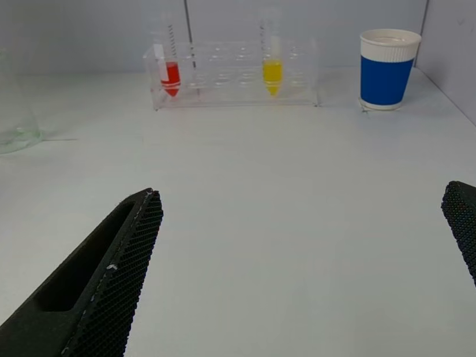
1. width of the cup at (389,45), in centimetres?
I'd put it at 6.3 centimetres.
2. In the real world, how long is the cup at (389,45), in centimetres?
Roughly 10.9 centimetres at its longest.
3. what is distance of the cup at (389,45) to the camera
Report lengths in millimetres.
About 459 millimetres from the camera.
